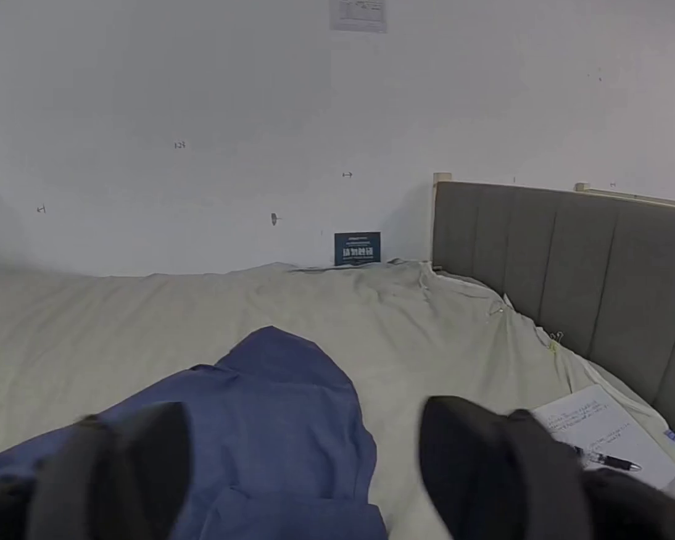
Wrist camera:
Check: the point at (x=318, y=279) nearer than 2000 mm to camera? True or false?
true
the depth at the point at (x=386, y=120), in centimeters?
122.4 cm
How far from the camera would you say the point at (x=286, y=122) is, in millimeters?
1168 mm
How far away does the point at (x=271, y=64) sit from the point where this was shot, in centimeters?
110.2 cm
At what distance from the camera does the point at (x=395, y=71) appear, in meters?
1.178 m
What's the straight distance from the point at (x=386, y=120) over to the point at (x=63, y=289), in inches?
50.7 in
